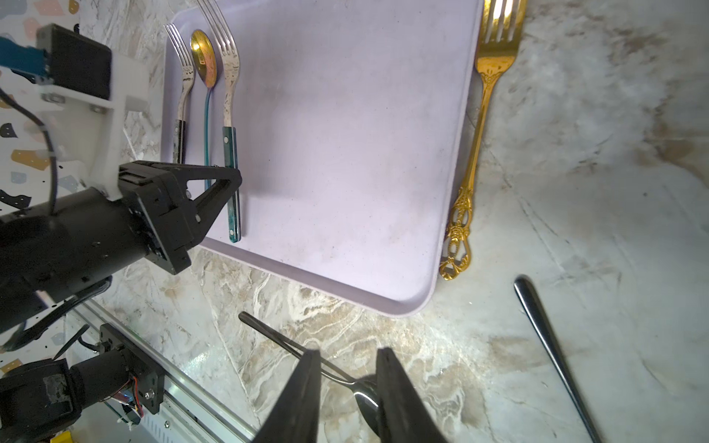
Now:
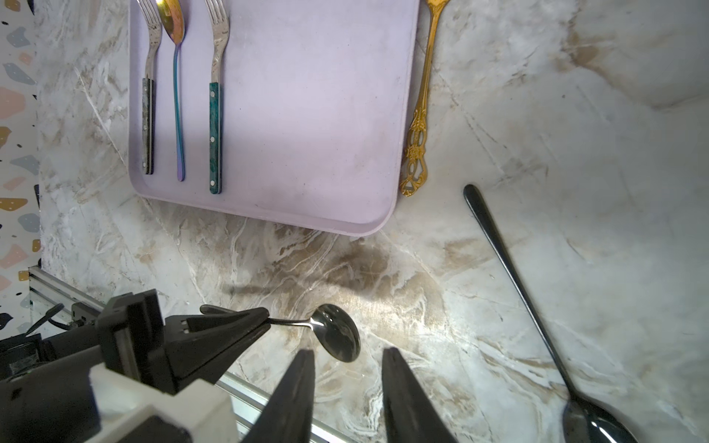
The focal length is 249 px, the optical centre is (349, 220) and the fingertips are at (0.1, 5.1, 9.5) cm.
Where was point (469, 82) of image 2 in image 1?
[526, 163]
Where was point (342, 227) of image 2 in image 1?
[371, 301]
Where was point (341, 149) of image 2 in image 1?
[374, 217]
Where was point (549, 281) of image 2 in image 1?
[617, 404]
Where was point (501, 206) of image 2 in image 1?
[559, 308]
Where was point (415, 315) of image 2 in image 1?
[451, 409]
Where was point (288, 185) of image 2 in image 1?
[316, 245]
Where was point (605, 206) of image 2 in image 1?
[696, 333]
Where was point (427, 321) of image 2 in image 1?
[465, 418]
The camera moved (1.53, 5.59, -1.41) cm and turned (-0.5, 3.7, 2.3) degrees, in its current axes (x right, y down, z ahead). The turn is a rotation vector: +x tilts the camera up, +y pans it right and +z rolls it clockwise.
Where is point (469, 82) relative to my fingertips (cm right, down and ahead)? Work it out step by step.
Match in image 1: (526, 163)
Lens distortion: small, but non-square pixels can throw off triangulation
Estimated depth ~ 18.8 cm
Right of the camera ~ 9.1 cm
Down from the camera ~ -9.7 cm
Offset = (right, down, depth) - fingertips = (9.1, -9.7, 18.8) - (0.1, 5.1, 9.5) = (9.0, -14.8, 9.3) cm
Would the fingertips close on that exact spot? no
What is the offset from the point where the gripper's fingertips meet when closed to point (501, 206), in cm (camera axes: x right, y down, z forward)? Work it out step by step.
Match in image 1: (559, 308)
Lens distortion: small, but non-square pixels can throw off triangulation
Estimated depth ~ 18.5 cm
Right of the camera = (x - centre x) * depth / focal length = (501 - 349) * 18.5 / 249 = 11.3 cm
Down from the camera = (y - centre y) * depth / focal length = (206 - 220) * 18.5 / 249 = -1.0 cm
Offset = (right, down, depth) - fingertips = (11.3, -1.0, 18.5) - (0.1, 5.1, 9.5) = (11.2, -6.1, 9.0) cm
Would the fingertips close on that exact spot? no
